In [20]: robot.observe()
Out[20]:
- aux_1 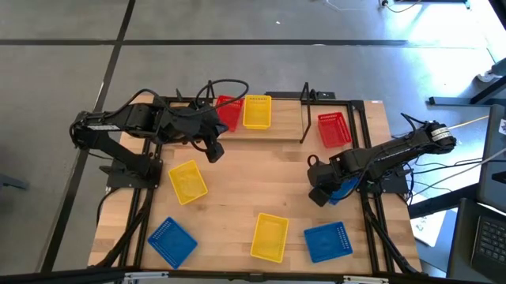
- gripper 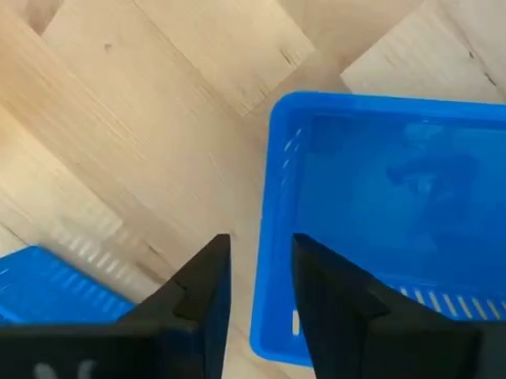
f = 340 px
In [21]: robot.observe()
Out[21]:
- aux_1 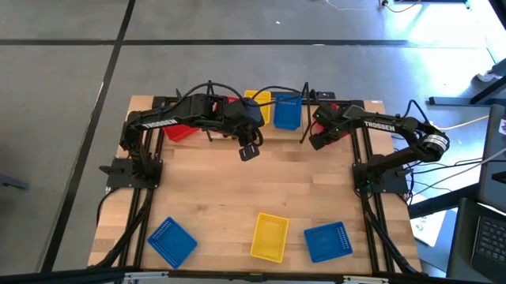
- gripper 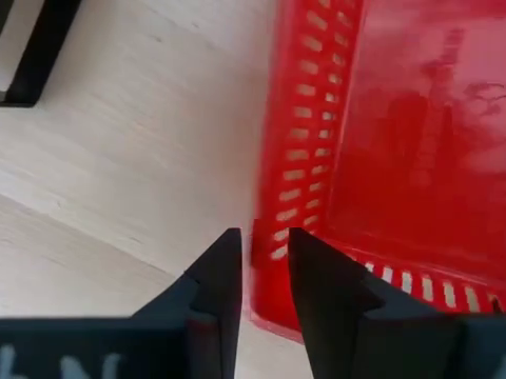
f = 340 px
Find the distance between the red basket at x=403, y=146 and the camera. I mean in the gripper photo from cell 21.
0.140 m
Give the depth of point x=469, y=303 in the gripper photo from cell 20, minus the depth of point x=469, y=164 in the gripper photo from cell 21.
0.034 m
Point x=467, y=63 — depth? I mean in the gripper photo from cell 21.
0.133 m
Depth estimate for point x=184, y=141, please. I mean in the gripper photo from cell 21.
0.137 m
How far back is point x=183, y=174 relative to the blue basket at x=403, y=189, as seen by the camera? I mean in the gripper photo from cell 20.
0.025 m
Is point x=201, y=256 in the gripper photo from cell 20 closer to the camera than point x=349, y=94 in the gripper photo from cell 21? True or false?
True
